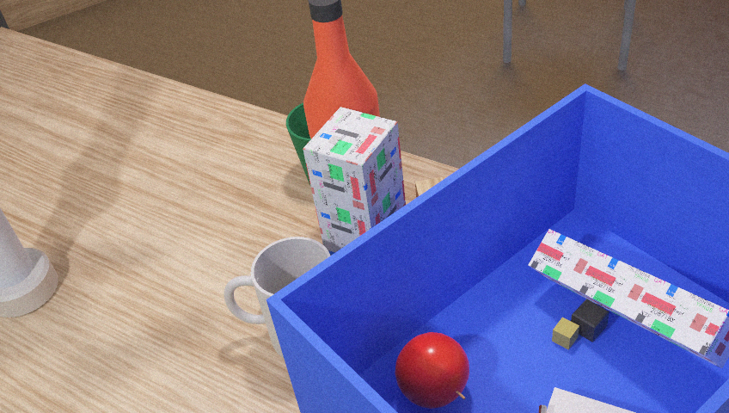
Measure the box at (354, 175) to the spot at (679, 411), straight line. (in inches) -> 14.3 in
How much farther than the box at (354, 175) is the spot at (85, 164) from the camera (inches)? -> 14.4 in
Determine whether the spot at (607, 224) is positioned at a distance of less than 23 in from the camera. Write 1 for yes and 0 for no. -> 0
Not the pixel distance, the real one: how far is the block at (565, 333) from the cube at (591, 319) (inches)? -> 1.1 in
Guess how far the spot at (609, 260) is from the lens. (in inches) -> 29.3 in
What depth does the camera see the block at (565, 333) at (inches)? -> 30.3 in
